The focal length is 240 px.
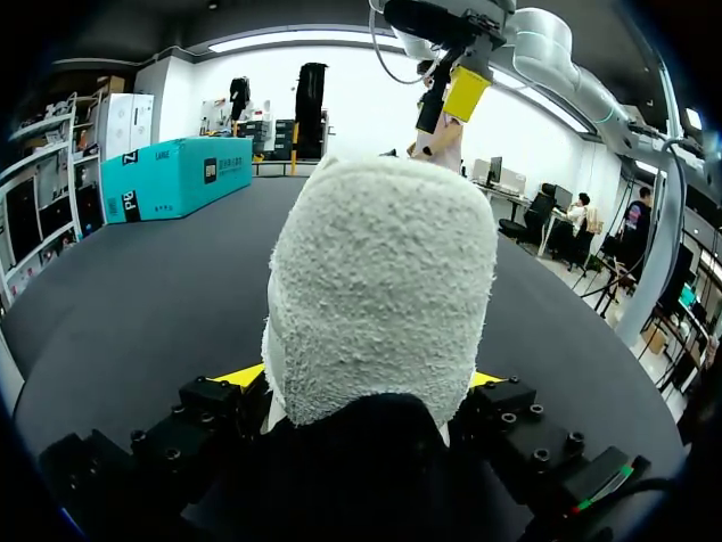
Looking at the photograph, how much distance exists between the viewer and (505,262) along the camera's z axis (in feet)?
1.119

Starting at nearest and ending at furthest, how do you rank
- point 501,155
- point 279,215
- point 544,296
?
1. point 544,296
2. point 279,215
3. point 501,155

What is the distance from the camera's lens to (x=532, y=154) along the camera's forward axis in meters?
2.872

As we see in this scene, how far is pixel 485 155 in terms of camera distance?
2.925 metres

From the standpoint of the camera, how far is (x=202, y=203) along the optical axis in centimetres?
42.2

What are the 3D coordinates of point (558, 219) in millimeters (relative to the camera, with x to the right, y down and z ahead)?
(3338, -902, 2982)

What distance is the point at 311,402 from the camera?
5.6cm

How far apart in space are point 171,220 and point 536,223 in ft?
10.942

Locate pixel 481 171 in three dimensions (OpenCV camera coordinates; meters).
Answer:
(1.729, -1.444, 2.949)

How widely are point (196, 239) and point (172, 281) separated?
117 millimetres

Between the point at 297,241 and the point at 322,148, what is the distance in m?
2.859

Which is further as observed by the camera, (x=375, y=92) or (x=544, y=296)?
(x=375, y=92)

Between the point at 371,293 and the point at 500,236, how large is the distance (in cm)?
55.4

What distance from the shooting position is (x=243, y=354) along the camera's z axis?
0.136 m

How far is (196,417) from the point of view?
0.051 metres

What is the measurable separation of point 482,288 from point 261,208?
46.1cm

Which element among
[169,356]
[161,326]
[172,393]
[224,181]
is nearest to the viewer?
[172,393]

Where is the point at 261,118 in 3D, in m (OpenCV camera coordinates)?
(-1.309, -2.024, 2.526)

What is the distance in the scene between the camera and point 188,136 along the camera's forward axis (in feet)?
7.878

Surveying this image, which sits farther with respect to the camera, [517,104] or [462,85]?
[517,104]

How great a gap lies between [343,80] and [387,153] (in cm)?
117.8

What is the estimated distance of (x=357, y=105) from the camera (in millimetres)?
2533

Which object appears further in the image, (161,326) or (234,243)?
(234,243)
